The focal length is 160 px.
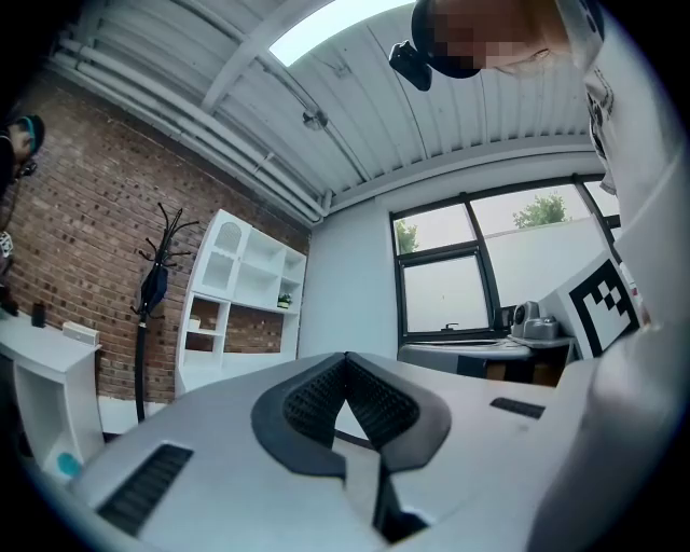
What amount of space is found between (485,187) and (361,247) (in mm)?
1737

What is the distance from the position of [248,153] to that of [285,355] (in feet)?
6.96

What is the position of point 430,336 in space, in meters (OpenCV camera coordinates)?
(0.842, 0.631, 1.425)

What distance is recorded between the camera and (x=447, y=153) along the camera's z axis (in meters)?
1.47

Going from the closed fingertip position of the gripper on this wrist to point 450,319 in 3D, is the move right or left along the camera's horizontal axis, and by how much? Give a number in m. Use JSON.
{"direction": "right", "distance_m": 1.032}

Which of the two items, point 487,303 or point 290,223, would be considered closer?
point 487,303

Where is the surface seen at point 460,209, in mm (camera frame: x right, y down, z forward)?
(1368, -732, 1616)

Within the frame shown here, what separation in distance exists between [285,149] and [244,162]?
550 millimetres

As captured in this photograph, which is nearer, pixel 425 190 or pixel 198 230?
pixel 198 230

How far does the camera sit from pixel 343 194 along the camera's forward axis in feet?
7.27

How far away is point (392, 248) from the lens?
73.87 inches

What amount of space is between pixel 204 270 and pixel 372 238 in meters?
1.68

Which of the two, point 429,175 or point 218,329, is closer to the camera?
point 218,329

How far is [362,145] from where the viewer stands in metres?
1.60

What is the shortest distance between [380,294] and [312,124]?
168.2cm

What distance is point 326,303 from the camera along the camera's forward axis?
1.96m

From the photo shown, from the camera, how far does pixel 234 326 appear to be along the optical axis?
1.36 m

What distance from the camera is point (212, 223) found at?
108.2cm

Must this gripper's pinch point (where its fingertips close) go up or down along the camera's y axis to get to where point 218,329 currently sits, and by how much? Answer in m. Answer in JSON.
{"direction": "down", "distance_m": 0.408}

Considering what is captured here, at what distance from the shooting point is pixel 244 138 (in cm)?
136.9

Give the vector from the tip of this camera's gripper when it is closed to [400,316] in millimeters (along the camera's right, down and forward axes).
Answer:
(579, 408, 1511)

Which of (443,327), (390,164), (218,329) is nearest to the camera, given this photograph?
(218,329)

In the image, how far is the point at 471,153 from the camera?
1.31 meters

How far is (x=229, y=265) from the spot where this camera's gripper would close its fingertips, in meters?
1.40

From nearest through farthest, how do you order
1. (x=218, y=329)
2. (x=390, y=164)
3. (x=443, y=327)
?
1. (x=218, y=329)
2. (x=443, y=327)
3. (x=390, y=164)

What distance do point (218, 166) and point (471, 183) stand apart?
2.90 m

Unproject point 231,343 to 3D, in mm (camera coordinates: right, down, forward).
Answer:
(-1056, 671, 1294)
